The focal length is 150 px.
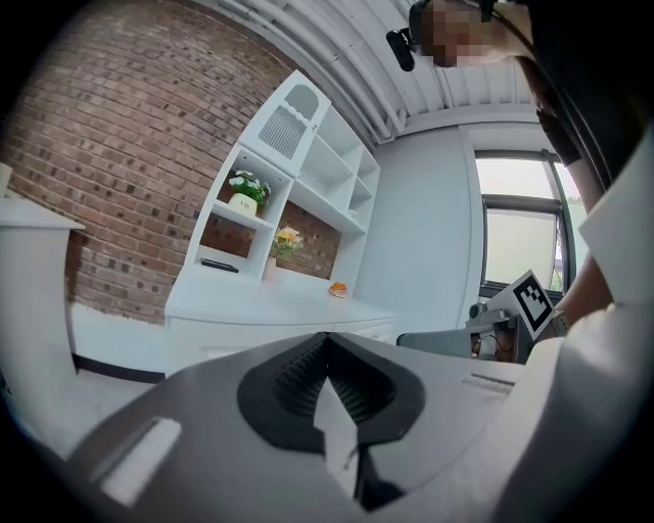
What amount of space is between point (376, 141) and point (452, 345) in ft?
7.832

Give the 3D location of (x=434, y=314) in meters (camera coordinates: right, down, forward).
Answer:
(0.799, 0.423, 0.977)

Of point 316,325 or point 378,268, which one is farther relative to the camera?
point 378,268

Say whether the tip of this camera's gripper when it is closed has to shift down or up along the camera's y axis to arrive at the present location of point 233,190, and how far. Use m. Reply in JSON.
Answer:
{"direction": "up", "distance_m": 0.335}

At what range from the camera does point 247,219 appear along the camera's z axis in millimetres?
588

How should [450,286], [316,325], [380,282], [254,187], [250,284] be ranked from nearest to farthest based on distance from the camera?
[316,325] < [250,284] < [254,187] < [450,286] < [380,282]

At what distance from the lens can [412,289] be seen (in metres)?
1.141

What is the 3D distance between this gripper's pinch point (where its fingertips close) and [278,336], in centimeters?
25.1

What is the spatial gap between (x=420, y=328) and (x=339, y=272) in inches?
30.57

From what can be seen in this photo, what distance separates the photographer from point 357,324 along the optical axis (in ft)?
1.706

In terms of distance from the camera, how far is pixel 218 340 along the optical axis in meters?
0.216

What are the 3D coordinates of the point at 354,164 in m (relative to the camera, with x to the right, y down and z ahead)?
(0.195, -0.684, 1.029)

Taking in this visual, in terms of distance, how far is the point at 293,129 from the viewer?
61.8cm

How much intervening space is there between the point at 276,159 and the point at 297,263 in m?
0.722

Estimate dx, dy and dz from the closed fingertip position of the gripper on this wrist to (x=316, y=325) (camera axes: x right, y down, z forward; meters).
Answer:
(-0.037, 0.121, 0.265)

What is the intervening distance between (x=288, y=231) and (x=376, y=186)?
928mm

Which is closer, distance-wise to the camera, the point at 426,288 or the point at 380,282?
the point at 426,288

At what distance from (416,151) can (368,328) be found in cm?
190.5

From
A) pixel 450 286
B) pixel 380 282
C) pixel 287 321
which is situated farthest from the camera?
pixel 380 282

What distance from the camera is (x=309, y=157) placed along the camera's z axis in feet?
3.036

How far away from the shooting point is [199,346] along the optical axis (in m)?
0.194

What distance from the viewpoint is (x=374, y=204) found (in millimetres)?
1591

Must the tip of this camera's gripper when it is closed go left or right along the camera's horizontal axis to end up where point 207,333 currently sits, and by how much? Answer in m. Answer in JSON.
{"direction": "left", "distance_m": 0.207}

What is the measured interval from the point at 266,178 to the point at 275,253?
0.386 m

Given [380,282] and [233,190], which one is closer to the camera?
[233,190]

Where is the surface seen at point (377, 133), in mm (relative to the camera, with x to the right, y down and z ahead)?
(582, -1451, 1464)

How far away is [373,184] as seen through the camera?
1.237m
